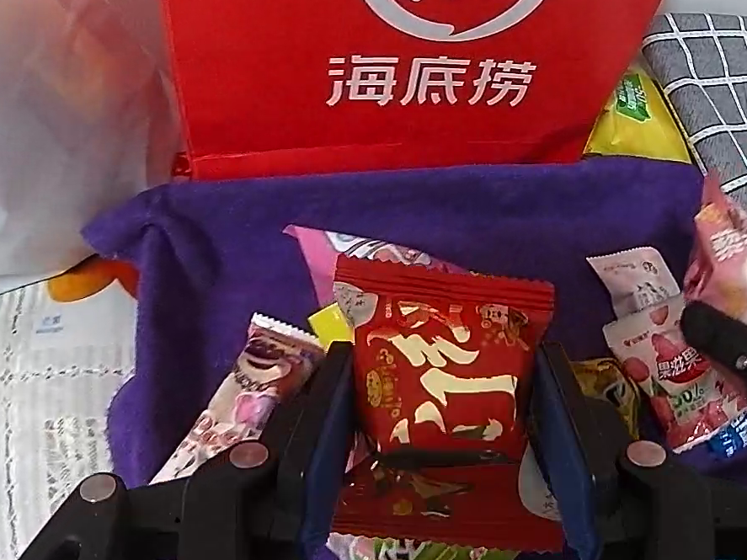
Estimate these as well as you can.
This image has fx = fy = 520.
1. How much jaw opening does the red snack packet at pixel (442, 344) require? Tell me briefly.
Something like 37 millimetres.
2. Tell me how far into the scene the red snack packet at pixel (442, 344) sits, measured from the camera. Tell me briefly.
Around 104 millimetres.
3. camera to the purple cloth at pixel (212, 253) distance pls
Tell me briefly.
Depth: 227 millimetres.
